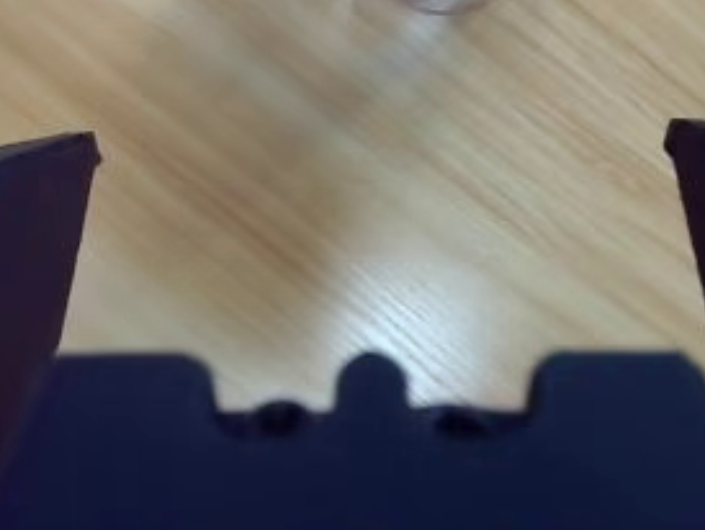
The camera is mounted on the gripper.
Query: If I'm looking through this camera, how far away is point [631, 65]? Measure in cm.
Result: Maybe 28.8cm.
Query: Checking: how far is point [340, 165] from my camera right now? Measure in cm.
Result: Estimated at 28.8cm.
Query: Estimate the distance between the camera and point [695, 286]. Measure in cm.
Result: Depth: 30.0cm.
Query: Point [281, 225] closer than 20cm to the lens?
Result: no
